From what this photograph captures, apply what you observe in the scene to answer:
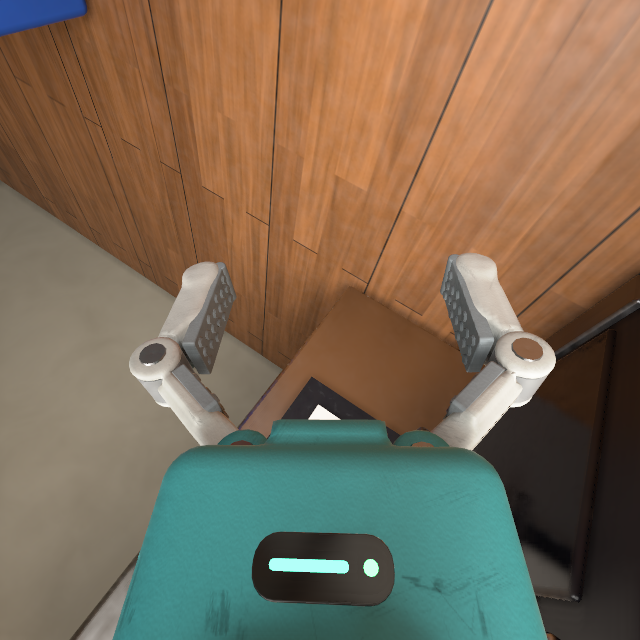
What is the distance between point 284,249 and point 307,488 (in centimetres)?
153.7

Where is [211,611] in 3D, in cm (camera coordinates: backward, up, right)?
(-4.6, -3.8, -1.4)

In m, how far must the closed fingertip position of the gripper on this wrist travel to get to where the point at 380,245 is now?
1.168

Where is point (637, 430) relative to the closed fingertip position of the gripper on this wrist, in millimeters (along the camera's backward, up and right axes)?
(-482, -200, 527)

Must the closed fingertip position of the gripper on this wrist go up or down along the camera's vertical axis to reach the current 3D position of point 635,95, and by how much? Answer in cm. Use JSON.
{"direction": "up", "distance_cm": 40.2}

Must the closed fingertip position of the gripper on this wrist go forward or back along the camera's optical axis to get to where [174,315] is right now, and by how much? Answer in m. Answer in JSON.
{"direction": "back", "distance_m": 0.018}

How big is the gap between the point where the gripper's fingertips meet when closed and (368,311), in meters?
1.294

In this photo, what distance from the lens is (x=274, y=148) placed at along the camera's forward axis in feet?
3.956

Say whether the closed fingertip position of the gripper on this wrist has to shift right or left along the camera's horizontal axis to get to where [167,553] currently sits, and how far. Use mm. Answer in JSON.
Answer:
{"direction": "left", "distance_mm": 27}

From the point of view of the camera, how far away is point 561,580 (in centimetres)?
54.9

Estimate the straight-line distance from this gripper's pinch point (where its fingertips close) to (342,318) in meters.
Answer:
1.246

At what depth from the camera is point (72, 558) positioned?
1749mm

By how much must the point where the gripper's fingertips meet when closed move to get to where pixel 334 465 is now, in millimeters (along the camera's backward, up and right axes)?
(62, -38, -3)

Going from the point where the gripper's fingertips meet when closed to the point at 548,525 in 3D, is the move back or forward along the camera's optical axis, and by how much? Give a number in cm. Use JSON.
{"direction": "forward", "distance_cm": 52.3}

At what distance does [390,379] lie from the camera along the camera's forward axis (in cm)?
125.5

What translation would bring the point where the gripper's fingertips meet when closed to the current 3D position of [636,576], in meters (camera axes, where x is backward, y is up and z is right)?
(-0.348, -0.349, 0.407)

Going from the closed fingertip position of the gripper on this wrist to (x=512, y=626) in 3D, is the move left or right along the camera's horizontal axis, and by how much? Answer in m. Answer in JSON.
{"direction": "right", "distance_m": 0.018}

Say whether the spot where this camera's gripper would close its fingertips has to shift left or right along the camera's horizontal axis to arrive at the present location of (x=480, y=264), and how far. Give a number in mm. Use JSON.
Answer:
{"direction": "right", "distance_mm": 42}

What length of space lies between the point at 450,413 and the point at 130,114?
185.0cm

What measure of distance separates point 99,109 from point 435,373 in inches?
71.19
